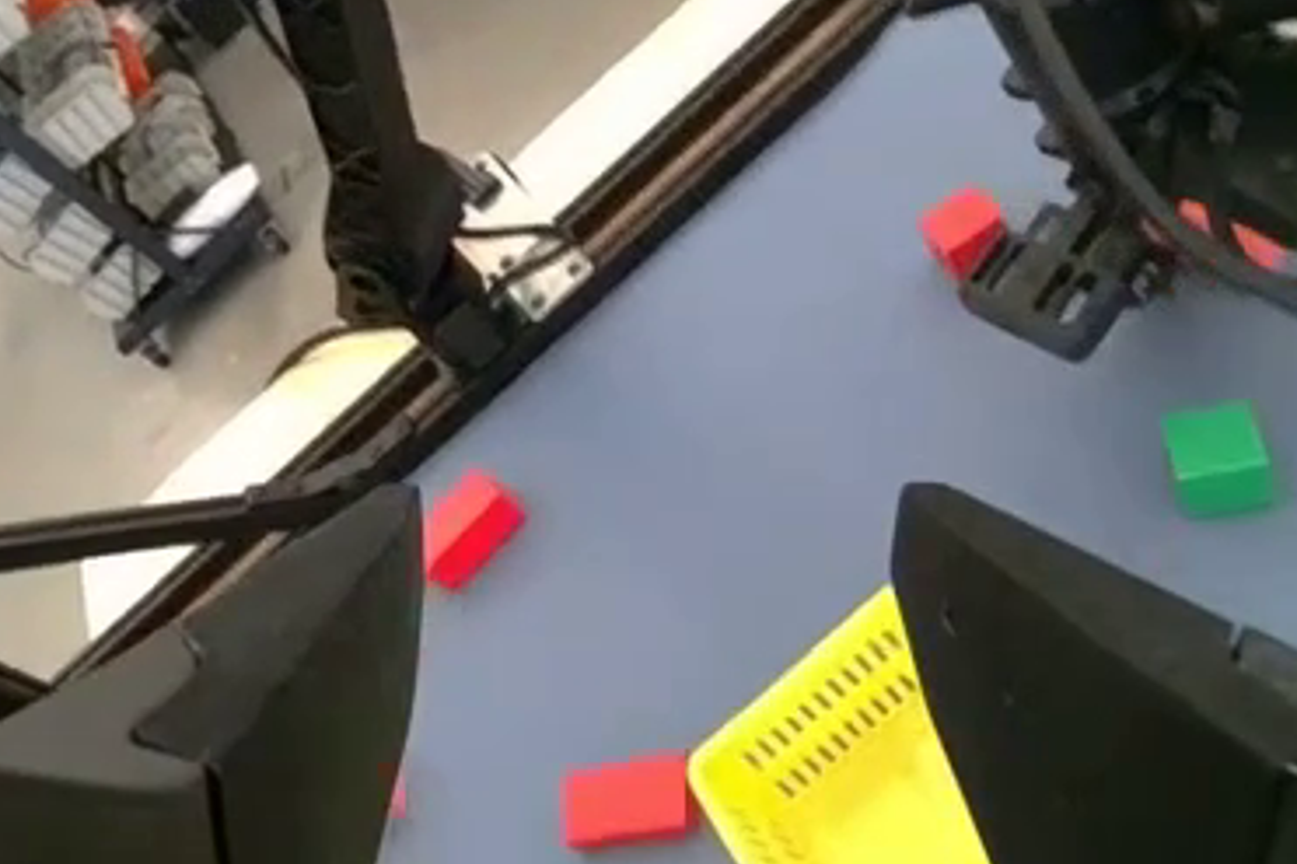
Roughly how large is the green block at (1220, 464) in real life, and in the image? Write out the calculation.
True span ~ 3.9 cm
Opposite edges: (1207, 409), (1231, 511)
Apparent span = sqrt((1231 - 1207)**2 + (511 - 409)**2) = 105 px
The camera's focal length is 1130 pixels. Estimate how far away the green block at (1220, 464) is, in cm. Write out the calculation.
Depth = focal length * true span / apparent span = 1130 * 3.9 / 105 = 42.0 cm
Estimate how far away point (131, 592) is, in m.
0.77
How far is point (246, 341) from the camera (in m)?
2.49
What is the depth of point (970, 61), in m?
0.63
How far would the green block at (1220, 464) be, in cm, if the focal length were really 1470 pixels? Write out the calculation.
Depth = focal length * true span / apparent span = 1470 * 3.9 / 105 = 54.6 cm
